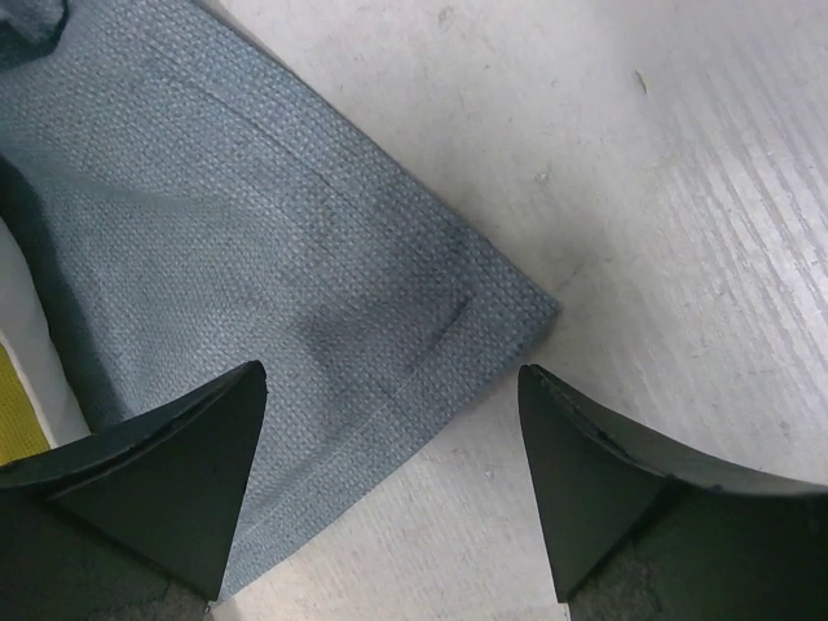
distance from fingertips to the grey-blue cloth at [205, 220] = 8.8 cm
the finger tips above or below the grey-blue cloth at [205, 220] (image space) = below
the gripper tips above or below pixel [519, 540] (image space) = above
